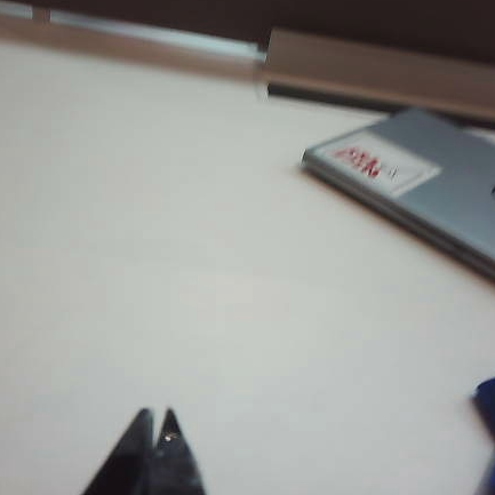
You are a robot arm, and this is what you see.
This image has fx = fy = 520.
**Question:** Always grabbing the rightmost remaining item in view, which of the laptop at (486, 204) or the white-and-red sticker at (374, 160) gets picked second?
**Answer:** the white-and-red sticker

**Question:** To centre the white-and-red sticker at (374, 160) in the frame, would a left or right pan of the camera help?
**Answer:** right

**Question:** To move the laptop at (486, 204) farther from the frame's centre, would a left or right pan of the camera help?
**Answer:** left

